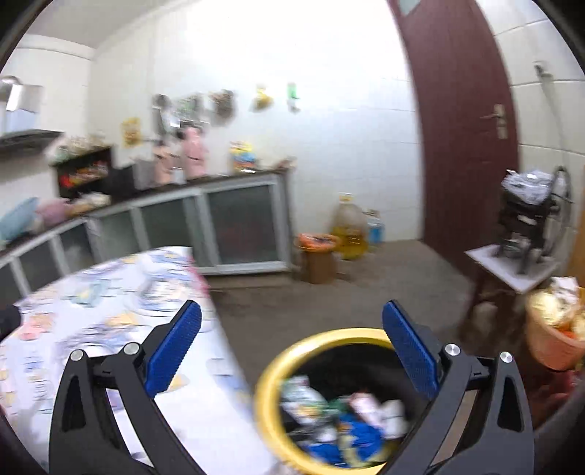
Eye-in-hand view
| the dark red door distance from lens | 0.98 meters |
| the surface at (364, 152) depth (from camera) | 1.70 meters |
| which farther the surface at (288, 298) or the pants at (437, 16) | no pants visible |
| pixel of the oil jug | (349, 228) |
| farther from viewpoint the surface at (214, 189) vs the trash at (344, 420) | the surface at (214, 189) |
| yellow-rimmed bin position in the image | (267, 373) |
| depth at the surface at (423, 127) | 1.49 meters |
